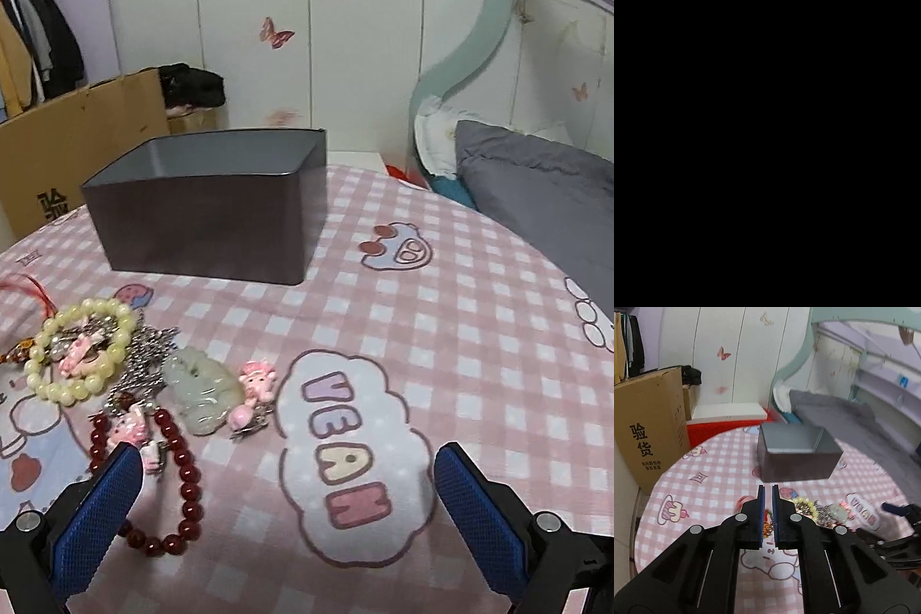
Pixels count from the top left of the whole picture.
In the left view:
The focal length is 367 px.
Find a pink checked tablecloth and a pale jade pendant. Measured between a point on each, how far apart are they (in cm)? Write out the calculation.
Pink checked tablecloth: pixel (465, 344), depth ≈ 16.8 cm
Pale jade pendant: pixel (202, 394), depth ≈ 15.1 cm
Gap across the image ≈ 12.7 cm
Depth gap = 16.8 - 15.1 = 1.7 cm
Total distance = sqrt(gap across the image^2 + depth gap^2) = sqrt(12.7^2 + 1.7^2) = 12.8 cm
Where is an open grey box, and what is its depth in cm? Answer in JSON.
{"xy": [205, 237], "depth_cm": 19.5}
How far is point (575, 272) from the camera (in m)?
0.53
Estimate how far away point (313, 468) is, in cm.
13.2
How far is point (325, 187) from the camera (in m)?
0.23
